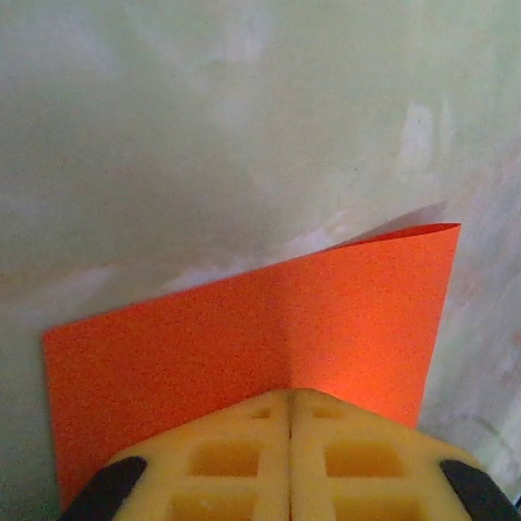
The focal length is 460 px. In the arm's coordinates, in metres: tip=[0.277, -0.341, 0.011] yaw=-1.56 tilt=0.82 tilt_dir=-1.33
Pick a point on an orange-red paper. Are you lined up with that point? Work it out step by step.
Orange-red paper: at (338, 321)
Going straight down, the gripper lands at: (290, 383)
Gap right in the picture: about 0.011 m
Gap up in the picture: about 0.012 m
Picture right, in the arm's axes = (cos(yaw), sin(yaw)) = (cos(-1.56), sin(-1.56)) = (0.011, -1.000)
Picture up, in the arm's axes = (-sin(yaw), cos(yaw)) = (1.000, 0.011)
Move = gap right * picture right + gap up * picture up = 0.011 * (0.011, -1.000) + 0.012 * (1.000, 0.011) = (0.012, -0.011) m
New position = tip + move = (0.277, -0.341) + (0.012, -0.011) = (0.289, -0.352) m
Distance to move = sqrt(0.012^2 + (-0.011)^2) = 0.016 m
Lined up (within 0.02 m)? 0.016 < 0.02, so yes
